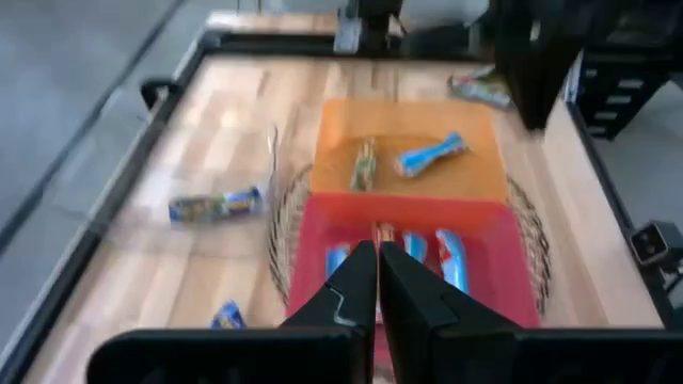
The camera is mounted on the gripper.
<question>I want the depth gap: how far behind the surface at 324,306 is the surface at 340,18? In millimeters, please.</question>
<answer>709</answer>
<question>the surface at 270,271 further from lens than the surface at 70,113
Reply YES or NO.</question>
<answer>NO</answer>
<question>The surface at 652,230 is how far from the camera? In millimeters, please.</question>
<answer>424</answer>
<question>I'm wondering how far the surface at 270,271 is from the surface at 70,113. In millimeters, please.</question>
<answer>2161</answer>
